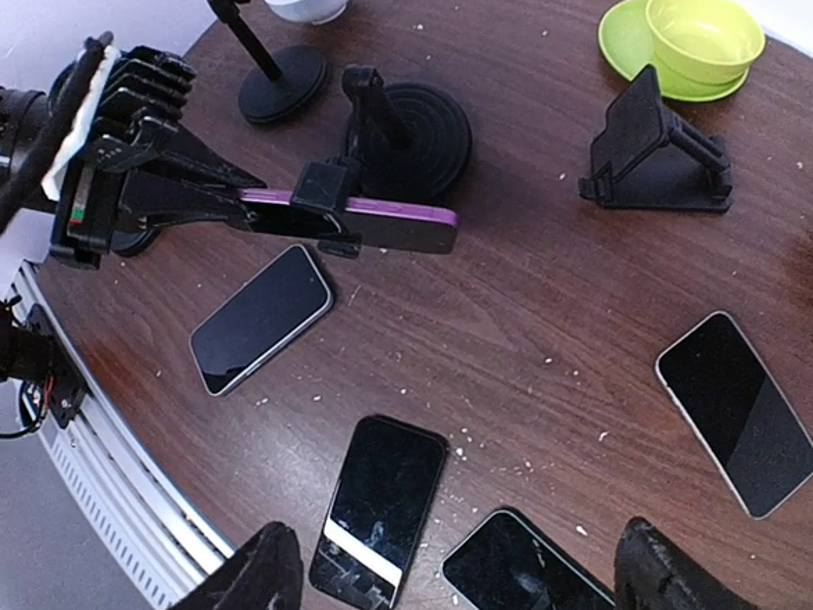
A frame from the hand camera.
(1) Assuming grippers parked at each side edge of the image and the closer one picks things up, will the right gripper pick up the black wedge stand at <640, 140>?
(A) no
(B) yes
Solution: B
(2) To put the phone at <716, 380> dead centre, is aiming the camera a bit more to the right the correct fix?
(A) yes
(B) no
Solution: A
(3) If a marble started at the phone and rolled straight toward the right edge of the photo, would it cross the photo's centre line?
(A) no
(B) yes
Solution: A
